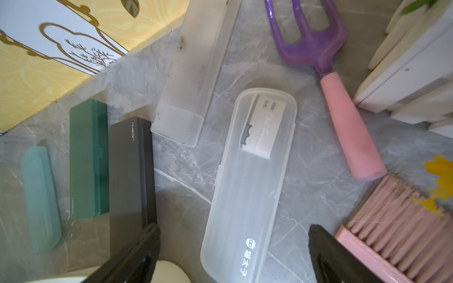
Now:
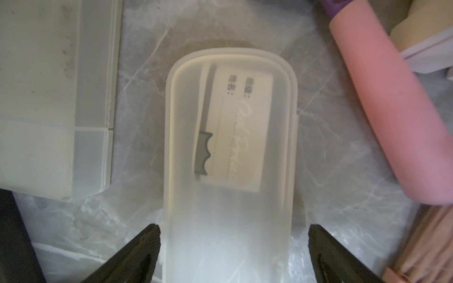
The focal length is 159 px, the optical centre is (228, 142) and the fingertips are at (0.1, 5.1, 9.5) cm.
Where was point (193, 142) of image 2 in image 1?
[242, 128]
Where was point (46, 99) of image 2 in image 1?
[186, 100]
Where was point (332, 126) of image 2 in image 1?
[318, 134]
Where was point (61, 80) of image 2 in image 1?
[194, 94]
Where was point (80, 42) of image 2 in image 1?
[205, 79]
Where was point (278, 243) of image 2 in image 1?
[274, 186]
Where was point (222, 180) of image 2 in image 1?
[252, 148]
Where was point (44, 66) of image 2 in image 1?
[189, 87]
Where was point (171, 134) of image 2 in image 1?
[232, 124]
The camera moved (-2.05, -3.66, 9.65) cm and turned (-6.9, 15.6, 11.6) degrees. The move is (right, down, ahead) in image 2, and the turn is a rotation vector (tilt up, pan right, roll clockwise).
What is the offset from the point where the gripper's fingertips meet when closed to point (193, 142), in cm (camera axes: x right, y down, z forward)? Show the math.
Same point in image 1: (242, 128)
Lens distortion: small, but non-square pixels can throw off triangulation
Depth ~ 10.9 cm
Right of the camera = (x - centre x) * depth / focal length = (193 - 228) * 10.9 / 159 = -2.4 cm
Down from the camera = (y - centre y) * depth / focal length = (142 - 142) * 10.9 / 159 = 0.0 cm
Offset = (right, down, depth) - fingertips = (-2.4, 0.0, 10.9) - (0.1, 5.1, 9.5) = (-2.5, -5.1, 1.4) cm
If I closed now, would that point be between the fingertips? no
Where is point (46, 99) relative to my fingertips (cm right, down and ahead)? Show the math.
Same point in image 1: (186, 100)
Lens distortion: small
Without the rotation = (186, 100) rotated by (6.9, -15.6, -11.6) degrees = (120, 88)
Parallax in x = 120 - 46 = 74 px
Pixels from centre = 120 - 228 = -108 px
Depth = (focal length * move right - pixels from centre * move ahead) / parallax = (159 * (-2.05) - (-108) * 9.65) / 74 = (-325.95 - (-1042.2)) / 74 = 716.25 / 74 = 9.7 cm
Right of the camera ~ -11.2 cm
Down from the camera ~ -2.4 cm
Offset = (right, down, depth) - fingertips = (-11.2, -2.4, 9.7) - (0.1, 5.1, 9.5) = (-11.3, -7.5, 0.2) cm
If I closed now, would that point be between the fingertips? no
